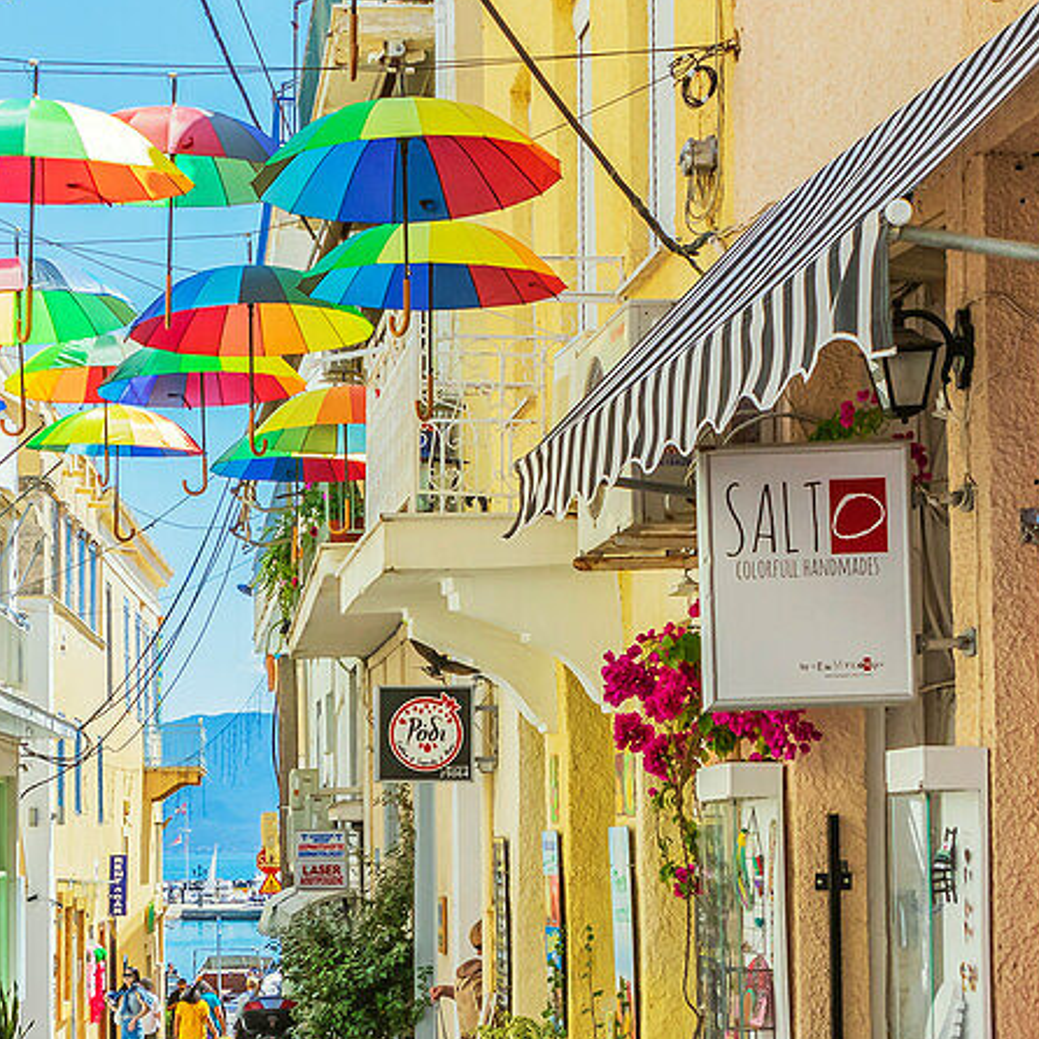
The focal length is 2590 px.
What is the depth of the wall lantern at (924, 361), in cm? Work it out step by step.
Opposite edges: (899, 302), (899, 419)
Physical size ≈ 33.2 cm
Size in the image = 419 - 302 = 117 px
Distance from the camera = focal length · physical size / size in the image = 2590 · 33.2 / 117 = 734.9 cm
